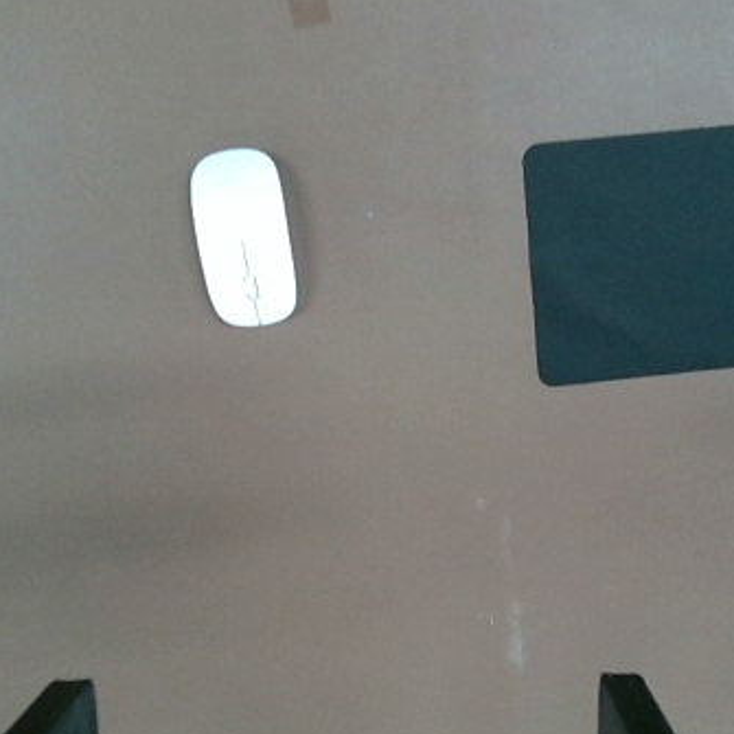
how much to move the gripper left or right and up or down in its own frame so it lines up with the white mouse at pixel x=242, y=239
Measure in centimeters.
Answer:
9.5 cm left / 11.2 cm up.
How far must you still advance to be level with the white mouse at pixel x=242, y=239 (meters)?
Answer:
About 0.390 m.
